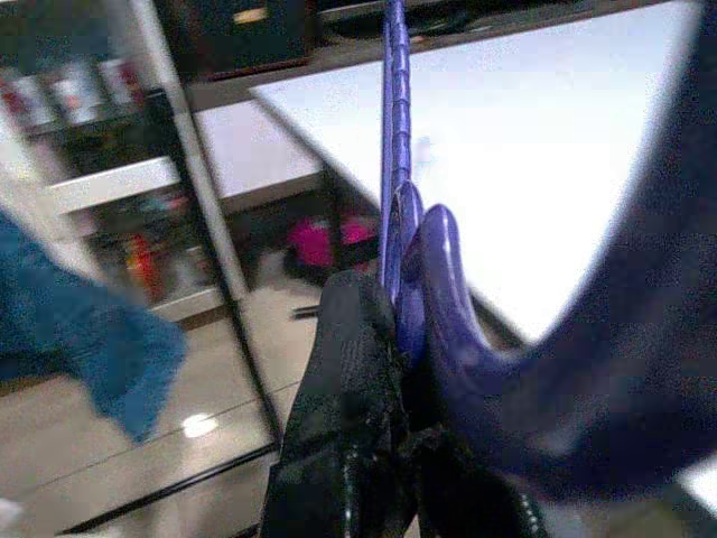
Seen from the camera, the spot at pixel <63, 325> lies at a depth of 0.372 m.
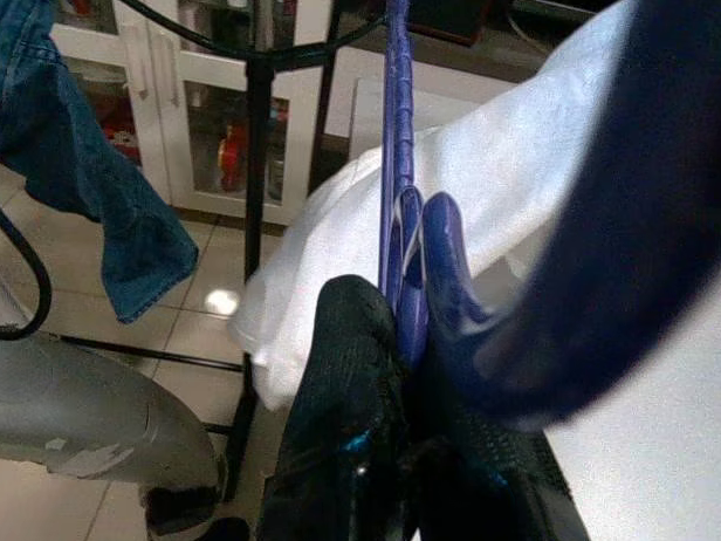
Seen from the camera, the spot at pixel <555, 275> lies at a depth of 0.075 m.
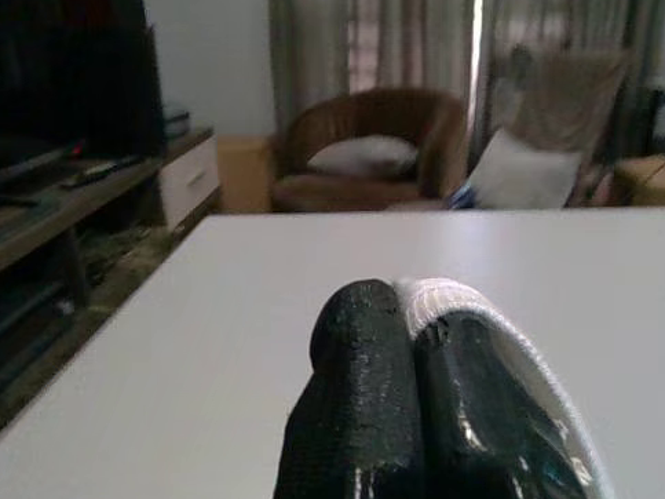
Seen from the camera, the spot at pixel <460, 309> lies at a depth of 0.081 m.
